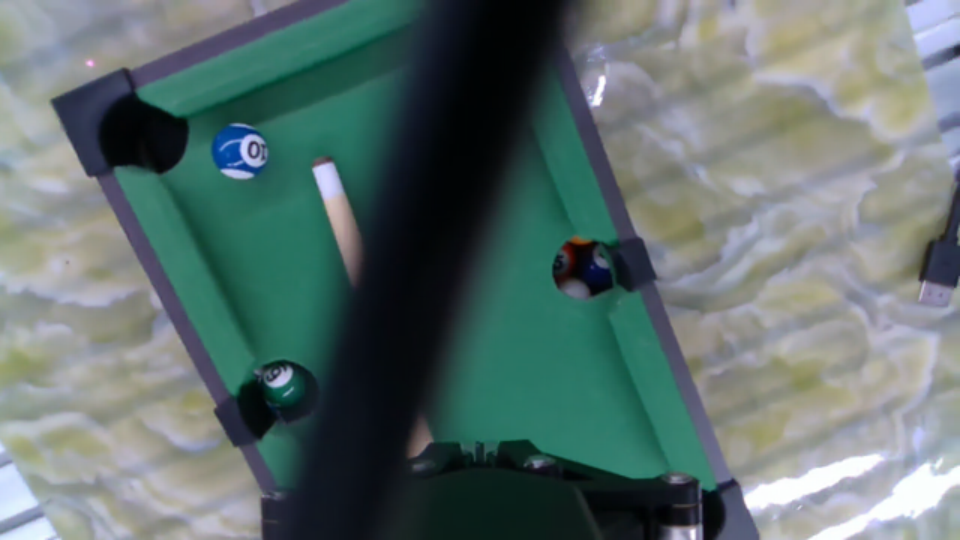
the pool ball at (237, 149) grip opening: 1.0 inches
